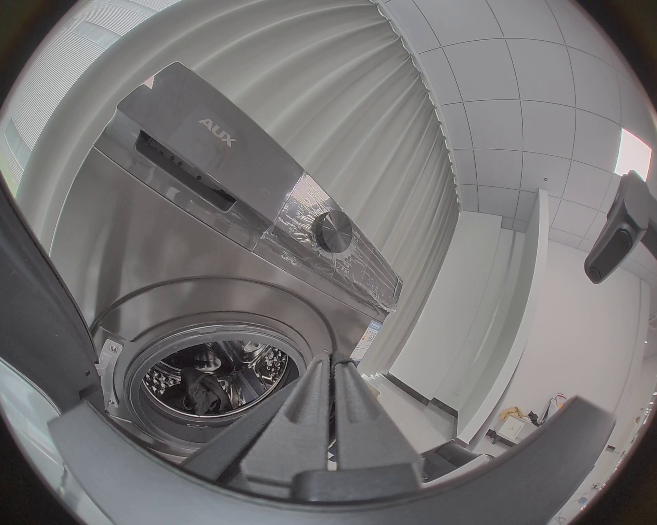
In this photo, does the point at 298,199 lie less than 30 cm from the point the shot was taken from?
yes
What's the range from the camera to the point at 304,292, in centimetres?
25 cm
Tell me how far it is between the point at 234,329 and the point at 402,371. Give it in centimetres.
261 cm
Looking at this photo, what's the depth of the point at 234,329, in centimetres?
20 cm
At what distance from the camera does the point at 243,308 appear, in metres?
0.21 m
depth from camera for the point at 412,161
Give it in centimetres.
126 cm
